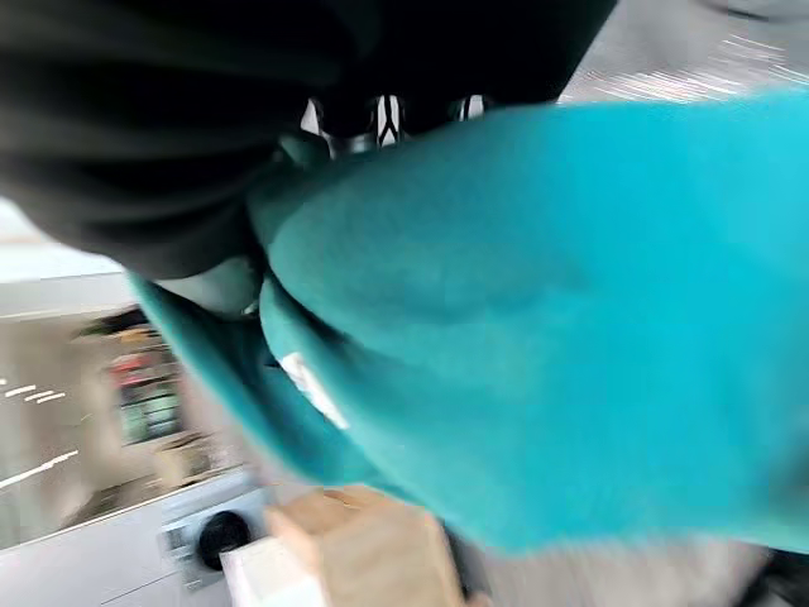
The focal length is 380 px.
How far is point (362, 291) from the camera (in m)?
0.081
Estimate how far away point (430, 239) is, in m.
0.077
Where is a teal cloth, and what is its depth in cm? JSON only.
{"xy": [544, 306], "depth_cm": 7.8}
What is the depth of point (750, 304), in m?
0.078
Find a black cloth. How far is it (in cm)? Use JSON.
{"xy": [147, 108], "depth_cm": 4.4}
